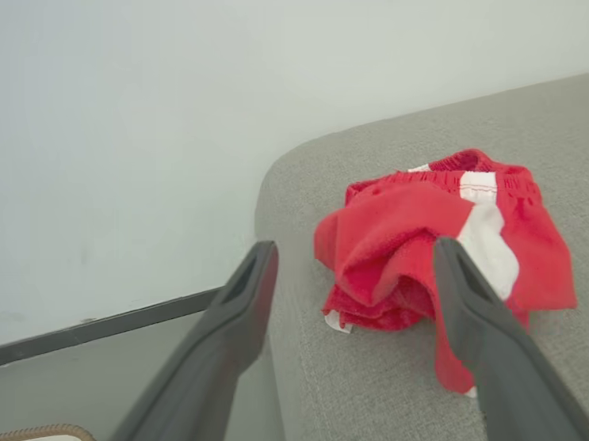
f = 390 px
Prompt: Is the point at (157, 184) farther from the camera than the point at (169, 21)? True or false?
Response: True.

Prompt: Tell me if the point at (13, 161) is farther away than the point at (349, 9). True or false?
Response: True.

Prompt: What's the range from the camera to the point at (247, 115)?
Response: 21.7 in.

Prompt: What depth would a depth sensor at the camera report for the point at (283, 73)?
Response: 20.1 in.

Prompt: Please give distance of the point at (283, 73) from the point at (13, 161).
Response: 15.4 in.

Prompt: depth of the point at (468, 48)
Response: 19.6 in.

